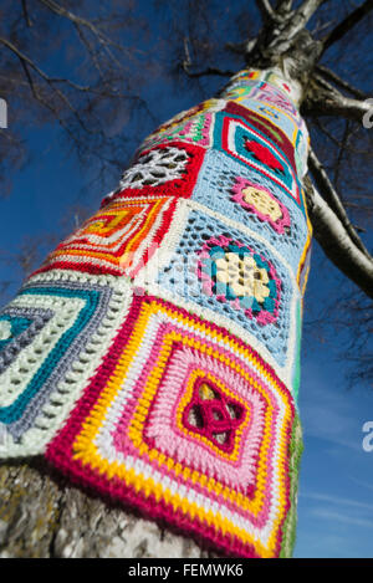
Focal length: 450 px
### The white snowflake crochet motif near (x=156, y=168) vs the light blue crochet patch near (x=195, y=293): how much deeper into the scene is the first? Answer in cm. Tell me briefly.
Close to 19.1 cm.

### How do the granny square near (x=188, y=431) and the crochet flower motif near (x=240, y=279) compare, which is closer to the camera? Tell me briefly.
The granny square is closer.

### which one closer to camera, the orange striped crochet square near (x=116, y=238) or point (x=51, y=444)? Tell me briefly.
Point (x=51, y=444) is in front.

### Need to know if point (x=208, y=275) is further from the camera than point (x=82, y=392). Answer yes or no.
Yes.

### Give me the depth of point (x=226, y=429). Answer in cm. Tell me briefly.
About 41.9 cm from the camera.

